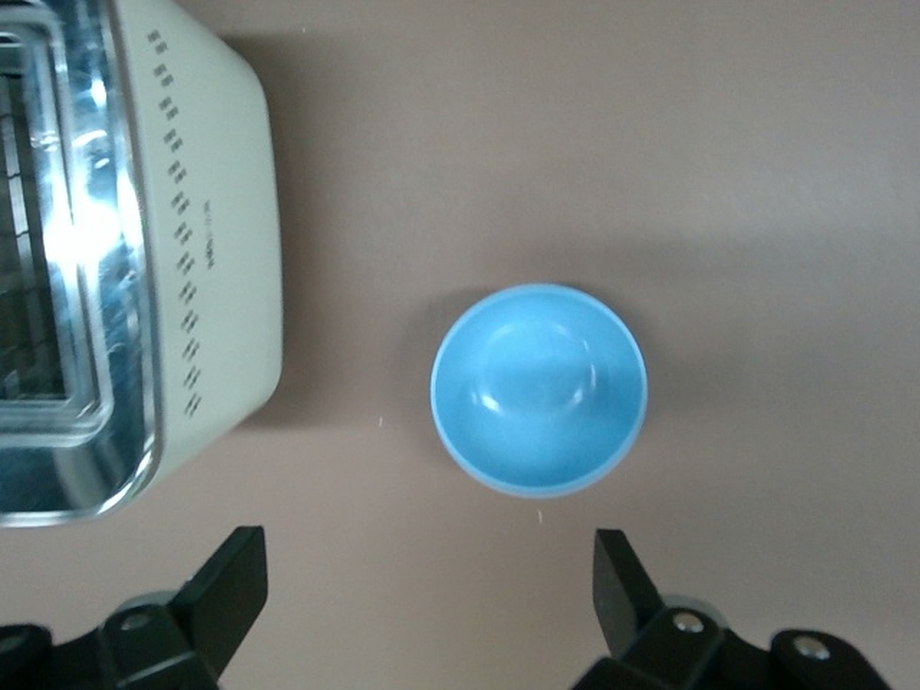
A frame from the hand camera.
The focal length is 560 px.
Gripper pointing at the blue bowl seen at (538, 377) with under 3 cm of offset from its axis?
nope

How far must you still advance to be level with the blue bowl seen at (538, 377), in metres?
0.222

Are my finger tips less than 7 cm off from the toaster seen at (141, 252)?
nope

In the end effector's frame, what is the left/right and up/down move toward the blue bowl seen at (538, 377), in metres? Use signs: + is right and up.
0.061, 0.025

